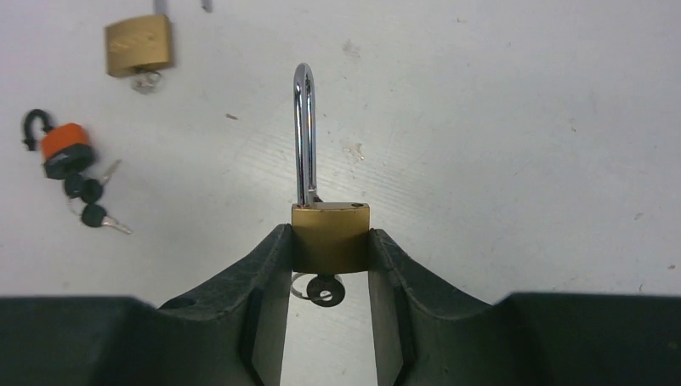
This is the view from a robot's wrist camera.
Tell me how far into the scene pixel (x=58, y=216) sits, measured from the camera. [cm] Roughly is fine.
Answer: 37
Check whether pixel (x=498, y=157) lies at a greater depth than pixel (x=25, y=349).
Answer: Yes
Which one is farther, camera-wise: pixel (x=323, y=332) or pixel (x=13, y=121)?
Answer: pixel (x=13, y=121)
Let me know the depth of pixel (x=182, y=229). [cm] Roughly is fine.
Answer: 35
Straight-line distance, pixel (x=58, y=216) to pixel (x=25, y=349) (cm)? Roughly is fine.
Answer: 42
